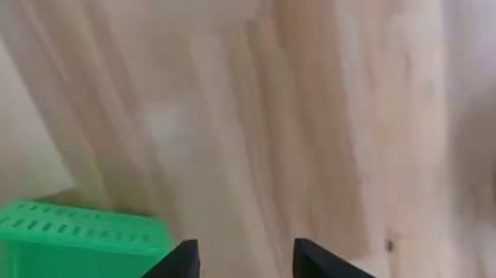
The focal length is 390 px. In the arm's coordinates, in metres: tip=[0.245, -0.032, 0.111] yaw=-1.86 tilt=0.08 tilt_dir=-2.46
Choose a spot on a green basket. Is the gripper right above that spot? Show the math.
Green basket: pixel (42, 260)
Where the gripper would land: (217, 138)
Offset right in the picture ≈ -0.112 m
Offset up in the picture ≈ -0.078 m
Picture right, in the arm's axes = (cos(yaw), sin(yaw)) = (cos(-1.86), sin(-1.86)) = (-0.285, -0.958)
Picture up, in the arm's axes = (-sin(yaw), cos(yaw)) = (0.958, -0.285)
Move = offset right × picture right + offset up × picture up = -0.112 × (-0.285, -0.958) + (-0.078) × (0.958, -0.285) = (-0.043, 0.130) m
Goal = tip + move = (0.245, -0.032) + (-0.043, 0.130) = (0.202, 0.098) m
Distance to move = √((-0.043)² + 0.130²) = 0.137 m
Lined up (within 0.02 m)? 0.137 ≥ 0.02, so no
